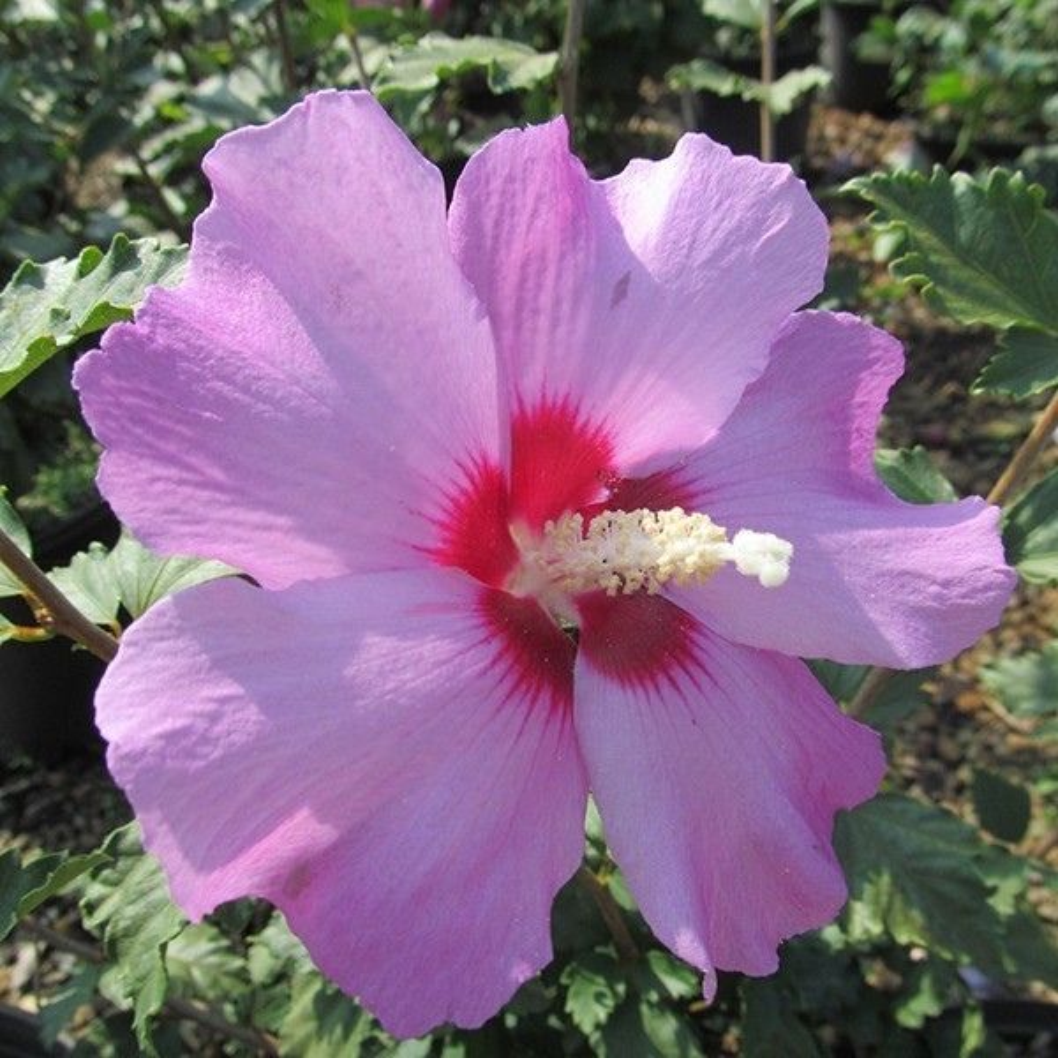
- the pink petal near (300, 360) aperture needed (m): 0.047
